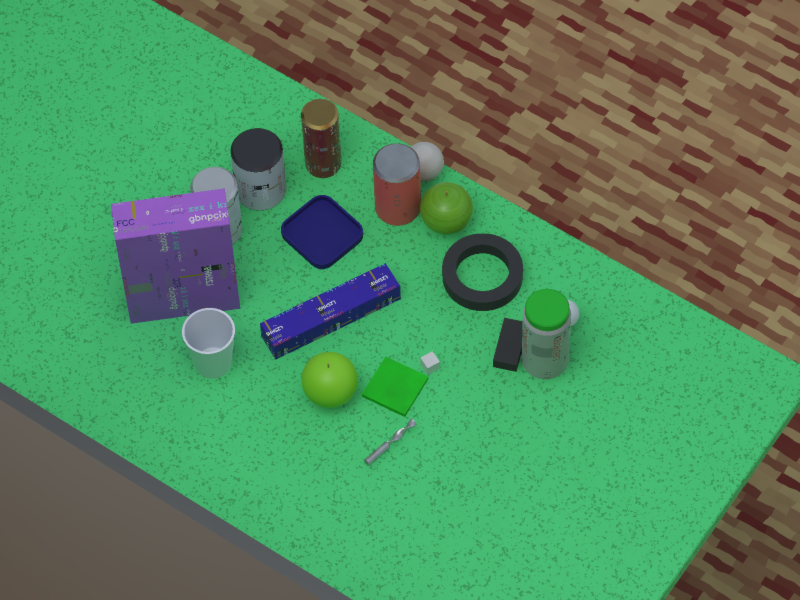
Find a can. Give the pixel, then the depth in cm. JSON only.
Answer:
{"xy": [321, 138], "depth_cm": 442.6}

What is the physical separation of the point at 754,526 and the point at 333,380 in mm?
1045

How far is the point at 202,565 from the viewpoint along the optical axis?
3861 millimetres

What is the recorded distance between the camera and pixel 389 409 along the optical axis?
432.5cm

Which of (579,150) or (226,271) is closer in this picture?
(226,271)

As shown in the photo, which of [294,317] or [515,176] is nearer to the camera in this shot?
[294,317]

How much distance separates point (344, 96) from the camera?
5.481 metres

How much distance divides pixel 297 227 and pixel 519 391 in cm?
41.1

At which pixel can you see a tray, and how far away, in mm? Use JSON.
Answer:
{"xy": [322, 231], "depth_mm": 4471}

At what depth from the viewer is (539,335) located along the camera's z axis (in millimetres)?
4237

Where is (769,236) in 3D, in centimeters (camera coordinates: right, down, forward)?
(62.7, -10.8, 531.9)

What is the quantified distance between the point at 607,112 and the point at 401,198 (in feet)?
3.668

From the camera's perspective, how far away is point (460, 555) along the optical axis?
421.2 cm

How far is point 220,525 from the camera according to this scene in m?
3.751

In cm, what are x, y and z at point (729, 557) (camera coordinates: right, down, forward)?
(52.7, 41.2, 501.6)

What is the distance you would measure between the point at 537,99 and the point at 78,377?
1382 mm

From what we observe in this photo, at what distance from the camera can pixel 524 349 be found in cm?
430.6

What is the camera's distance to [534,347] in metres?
4.272
